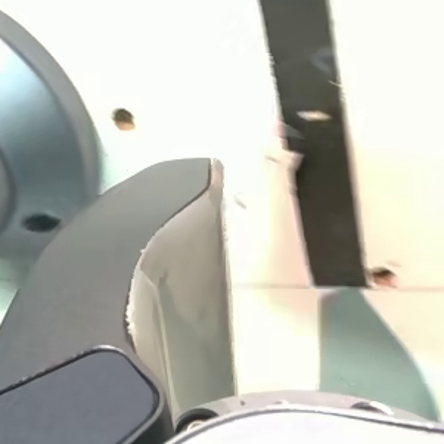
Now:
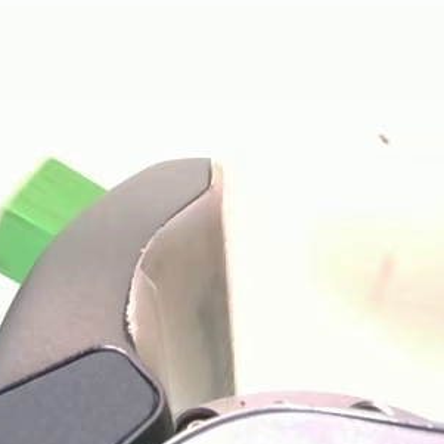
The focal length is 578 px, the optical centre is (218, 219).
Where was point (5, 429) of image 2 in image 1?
on the gripper
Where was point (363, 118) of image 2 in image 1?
out of view
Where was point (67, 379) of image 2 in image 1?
on the gripper
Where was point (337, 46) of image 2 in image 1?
out of view
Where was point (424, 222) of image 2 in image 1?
out of view
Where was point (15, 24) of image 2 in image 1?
out of view
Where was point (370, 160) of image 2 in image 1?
out of view
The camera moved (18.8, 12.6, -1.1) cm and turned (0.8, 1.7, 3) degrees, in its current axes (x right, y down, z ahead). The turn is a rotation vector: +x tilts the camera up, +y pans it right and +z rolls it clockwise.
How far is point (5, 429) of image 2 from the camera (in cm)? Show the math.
Match in image 1: it moves with the camera, so can't triangulate
Depth by eye ~ 6.6 cm
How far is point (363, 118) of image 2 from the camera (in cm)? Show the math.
Match in image 1: out of view, so can't triangulate
Depth by eye ~ 21.4 cm
